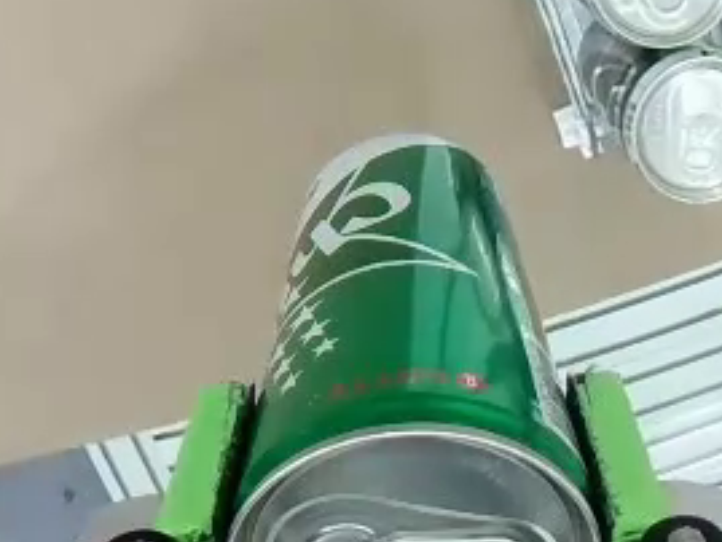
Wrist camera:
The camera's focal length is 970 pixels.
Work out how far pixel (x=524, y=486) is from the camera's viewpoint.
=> It's roughly 11.4 cm from the lens.
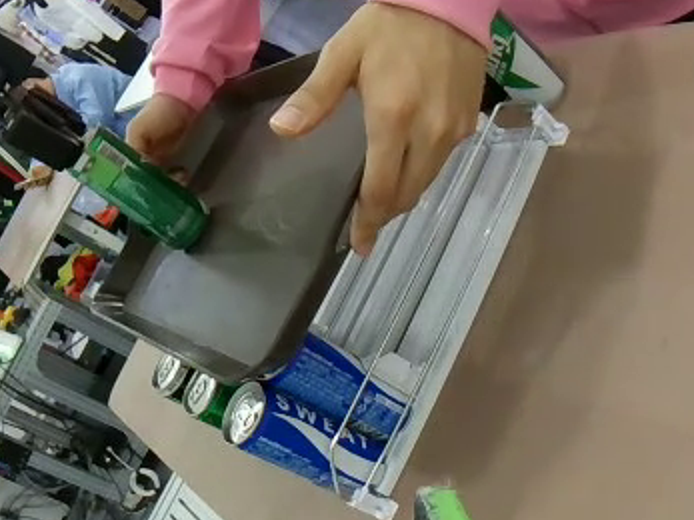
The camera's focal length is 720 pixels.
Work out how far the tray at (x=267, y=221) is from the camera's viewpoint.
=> It's roughly 60.1 cm from the lens.
